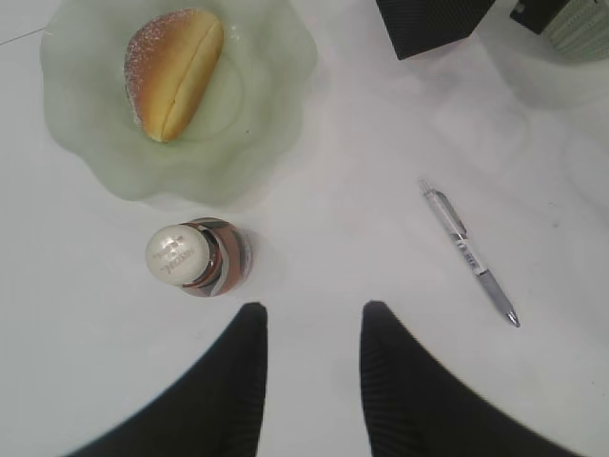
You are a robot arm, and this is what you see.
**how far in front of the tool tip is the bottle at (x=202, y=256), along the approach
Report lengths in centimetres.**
12.6 centimetres

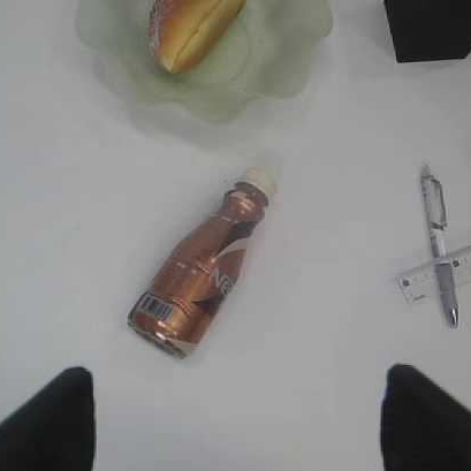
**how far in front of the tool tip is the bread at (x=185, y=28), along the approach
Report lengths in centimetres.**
41.3 centimetres

